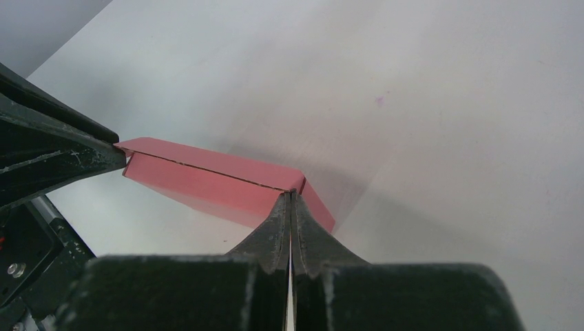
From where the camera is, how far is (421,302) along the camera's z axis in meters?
0.03

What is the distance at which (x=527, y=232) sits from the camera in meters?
0.19

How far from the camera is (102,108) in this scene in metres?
0.38

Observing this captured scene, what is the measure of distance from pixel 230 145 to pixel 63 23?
48.4 cm

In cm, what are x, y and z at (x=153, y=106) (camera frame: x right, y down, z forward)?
(-16.8, -7.0, 35.1)

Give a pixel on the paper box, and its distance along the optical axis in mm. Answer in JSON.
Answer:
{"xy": [207, 179], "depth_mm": 164}

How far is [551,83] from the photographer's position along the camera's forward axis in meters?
0.23

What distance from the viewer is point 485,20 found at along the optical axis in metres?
0.27

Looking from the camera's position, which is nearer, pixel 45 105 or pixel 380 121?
pixel 45 105

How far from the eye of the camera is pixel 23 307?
26.2 cm

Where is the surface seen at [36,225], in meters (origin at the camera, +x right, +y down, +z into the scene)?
(-0.265, 0.062, 0.301)

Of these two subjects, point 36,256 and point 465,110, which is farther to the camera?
point 36,256

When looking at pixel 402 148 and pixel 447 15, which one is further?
pixel 447 15

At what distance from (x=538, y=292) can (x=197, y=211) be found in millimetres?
249

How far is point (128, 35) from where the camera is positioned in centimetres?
44.9

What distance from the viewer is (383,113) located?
258 mm

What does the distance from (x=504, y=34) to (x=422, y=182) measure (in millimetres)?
162

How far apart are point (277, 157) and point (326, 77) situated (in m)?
0.10
